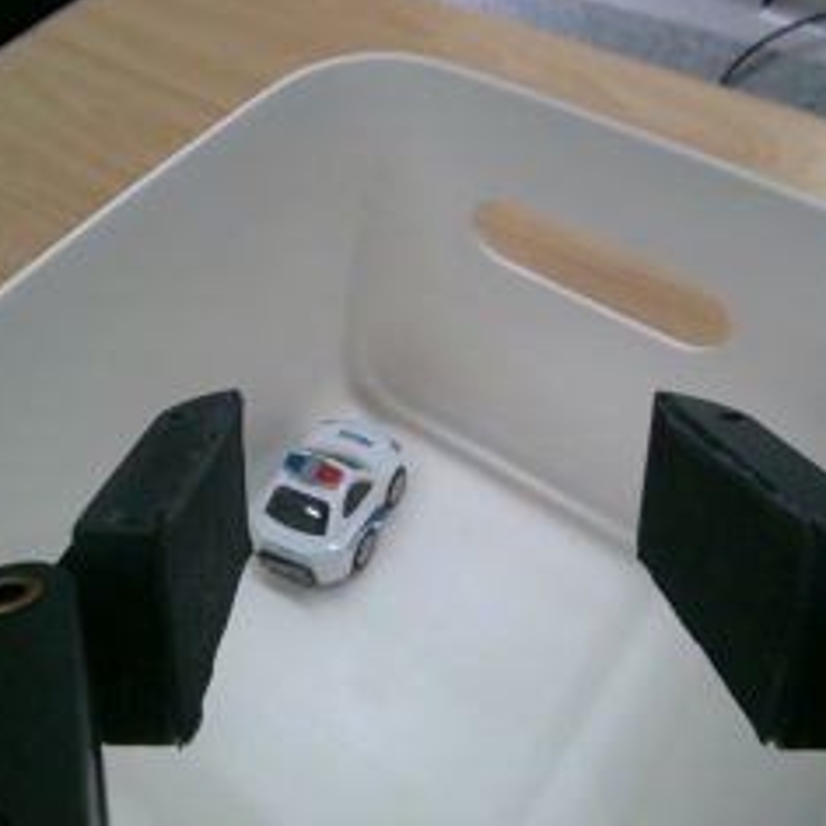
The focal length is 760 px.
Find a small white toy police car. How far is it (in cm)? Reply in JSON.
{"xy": [330, 498], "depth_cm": 25.9}
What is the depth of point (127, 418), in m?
0.222
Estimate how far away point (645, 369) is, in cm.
23.6
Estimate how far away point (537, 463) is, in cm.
29.4
